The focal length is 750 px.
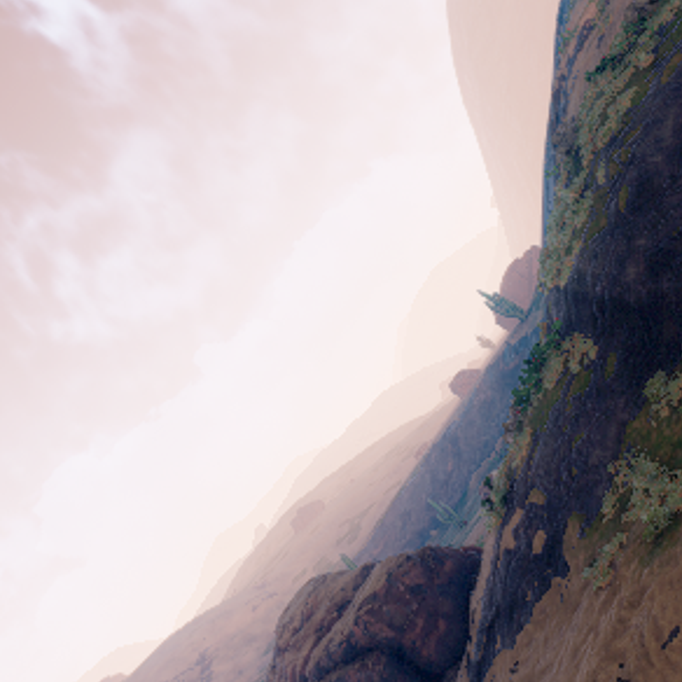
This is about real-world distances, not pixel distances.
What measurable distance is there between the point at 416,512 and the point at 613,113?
5466 centimetres

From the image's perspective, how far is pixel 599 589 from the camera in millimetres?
13046

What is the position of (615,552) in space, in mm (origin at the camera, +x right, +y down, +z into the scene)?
(4129, 3051, 12681)

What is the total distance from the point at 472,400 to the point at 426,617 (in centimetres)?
4666

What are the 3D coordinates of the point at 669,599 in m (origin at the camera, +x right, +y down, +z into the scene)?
(4.05, 3.07, 10.55)

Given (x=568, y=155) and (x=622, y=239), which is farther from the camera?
(x=568, y=155)

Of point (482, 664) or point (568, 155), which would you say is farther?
point (568, 155)

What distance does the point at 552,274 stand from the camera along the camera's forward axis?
18477 mm

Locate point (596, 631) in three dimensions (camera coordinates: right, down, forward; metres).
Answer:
(3.64, 4.04, 12.21)

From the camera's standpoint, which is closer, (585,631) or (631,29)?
(585,631)

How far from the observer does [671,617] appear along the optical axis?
10.3m

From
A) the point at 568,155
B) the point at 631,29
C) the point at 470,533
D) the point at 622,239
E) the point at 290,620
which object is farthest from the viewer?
the point at 470,533

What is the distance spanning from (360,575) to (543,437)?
10.7 metres

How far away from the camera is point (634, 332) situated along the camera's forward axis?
14.9m

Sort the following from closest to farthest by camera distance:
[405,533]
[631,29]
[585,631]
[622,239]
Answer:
[585,631]
[622,239]
[631,29]
[405,533]

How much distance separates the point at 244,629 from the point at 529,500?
71247 millimetres

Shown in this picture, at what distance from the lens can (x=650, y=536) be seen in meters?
11.9

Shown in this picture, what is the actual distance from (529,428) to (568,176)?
6.95 meters

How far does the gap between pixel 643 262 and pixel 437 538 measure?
52.1 m

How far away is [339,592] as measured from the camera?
2560 centimetres

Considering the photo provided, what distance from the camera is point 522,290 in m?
77.5

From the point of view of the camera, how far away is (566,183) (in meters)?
20.3

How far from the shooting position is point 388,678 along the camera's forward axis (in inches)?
830
